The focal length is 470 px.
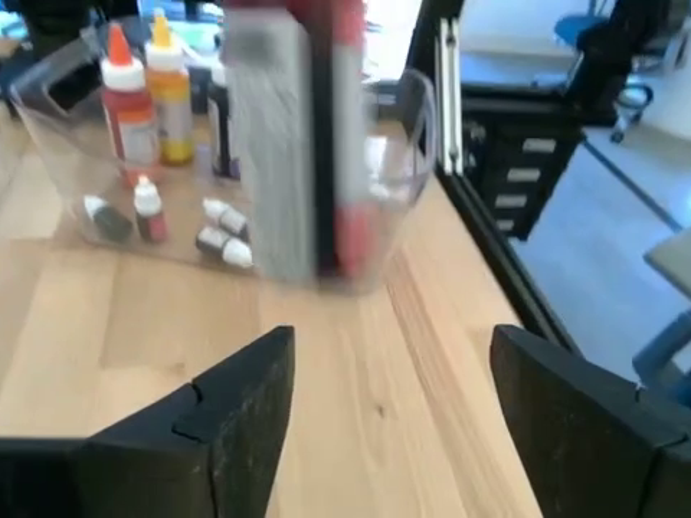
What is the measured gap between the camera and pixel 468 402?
0.29 metres

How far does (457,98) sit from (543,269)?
1168 mm

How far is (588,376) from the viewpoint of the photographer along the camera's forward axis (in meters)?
0.08

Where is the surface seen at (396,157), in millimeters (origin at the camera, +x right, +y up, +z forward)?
(52, 103, 477)

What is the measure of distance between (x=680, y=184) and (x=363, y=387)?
230.4 cm

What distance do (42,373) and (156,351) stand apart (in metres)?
0.06

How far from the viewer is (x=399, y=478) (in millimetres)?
248

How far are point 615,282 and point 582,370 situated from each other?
1641 mm

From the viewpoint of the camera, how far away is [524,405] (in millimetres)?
86

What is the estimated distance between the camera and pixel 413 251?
388mm

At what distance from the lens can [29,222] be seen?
0.34 metres

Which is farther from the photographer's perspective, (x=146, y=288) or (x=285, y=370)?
(x=146, y=288)

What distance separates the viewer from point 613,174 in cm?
204.9

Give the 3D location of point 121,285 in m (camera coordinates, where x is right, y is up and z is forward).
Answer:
(-0.151, -0.018, 0.311)

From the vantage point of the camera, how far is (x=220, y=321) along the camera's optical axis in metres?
0.30

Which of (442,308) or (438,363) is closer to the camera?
(438,363)

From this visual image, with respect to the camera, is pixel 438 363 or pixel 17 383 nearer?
pixel 17 383
